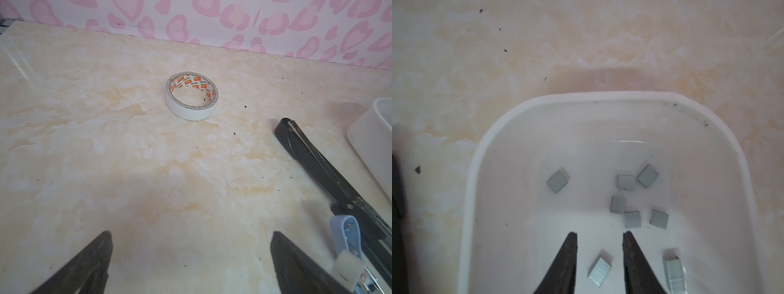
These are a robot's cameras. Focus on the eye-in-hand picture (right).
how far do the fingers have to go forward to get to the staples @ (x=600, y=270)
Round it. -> About 2 centimeters.
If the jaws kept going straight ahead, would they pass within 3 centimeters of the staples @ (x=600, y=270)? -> No
